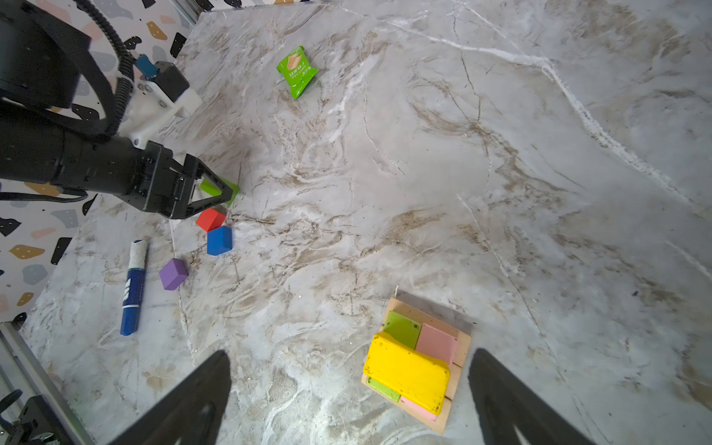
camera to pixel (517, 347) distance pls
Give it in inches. 8.3 inches.
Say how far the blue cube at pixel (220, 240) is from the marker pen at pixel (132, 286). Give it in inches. 6.3 inches.
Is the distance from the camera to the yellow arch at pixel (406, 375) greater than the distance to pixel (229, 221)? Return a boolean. False
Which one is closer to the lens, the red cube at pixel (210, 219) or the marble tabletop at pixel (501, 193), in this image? The marble tabletop.
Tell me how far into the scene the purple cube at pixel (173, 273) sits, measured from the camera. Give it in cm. 34.5 centimeters.
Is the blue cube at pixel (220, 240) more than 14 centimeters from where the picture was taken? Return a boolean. True
